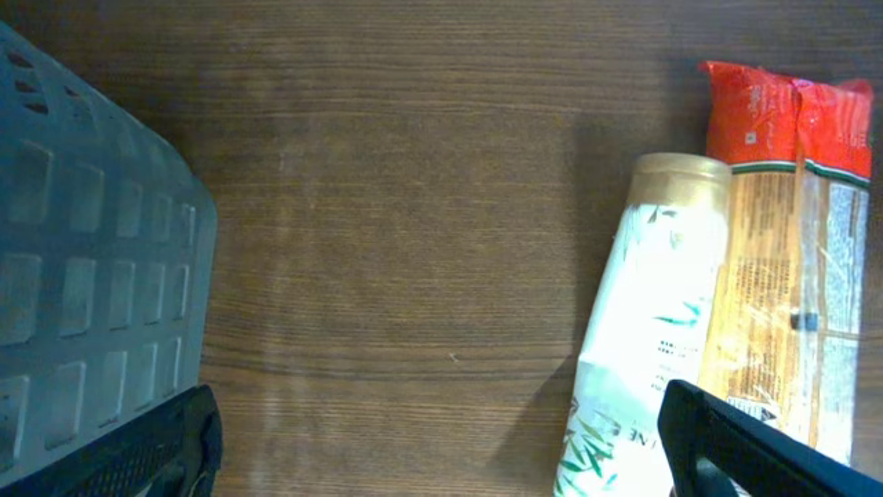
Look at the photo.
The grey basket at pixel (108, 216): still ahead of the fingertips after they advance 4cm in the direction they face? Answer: Yes
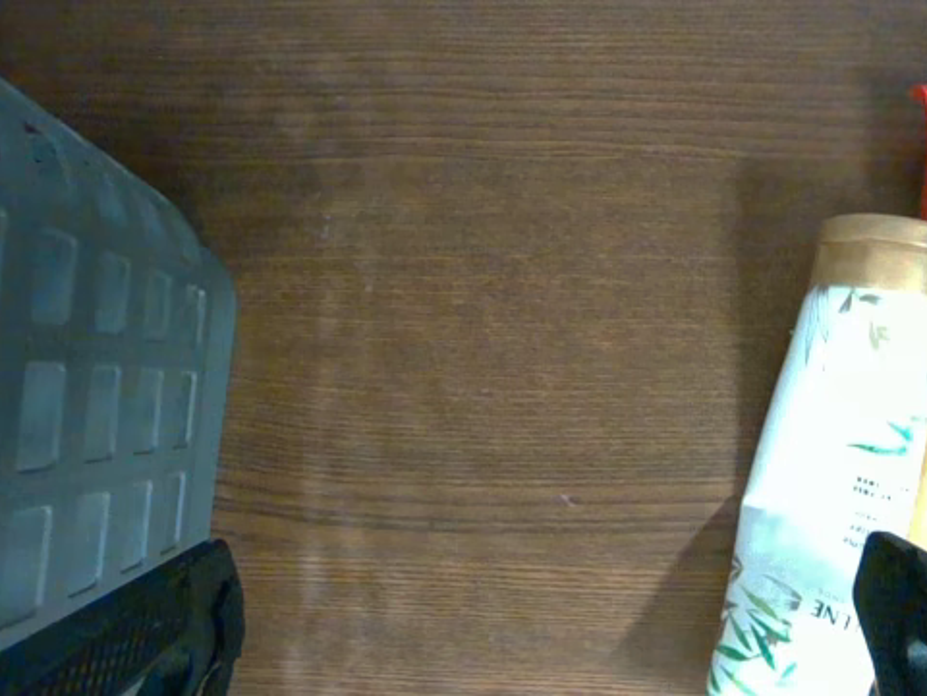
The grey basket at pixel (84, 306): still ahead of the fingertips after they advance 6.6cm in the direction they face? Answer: Yes
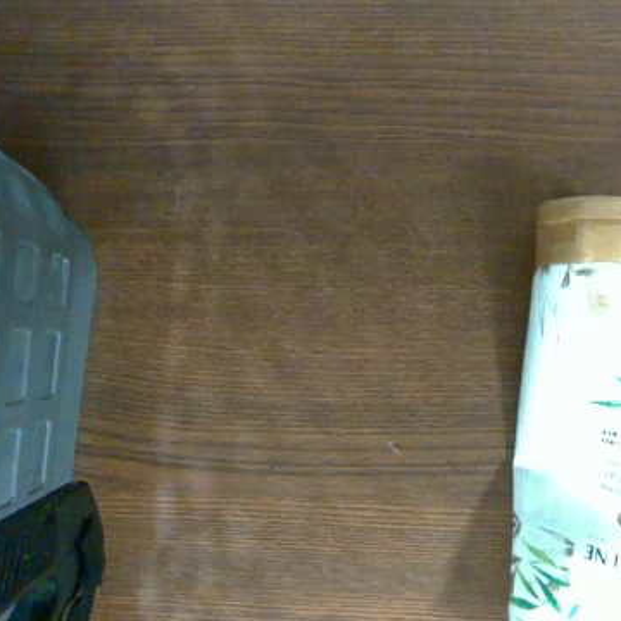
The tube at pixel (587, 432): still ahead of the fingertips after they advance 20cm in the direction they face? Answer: No
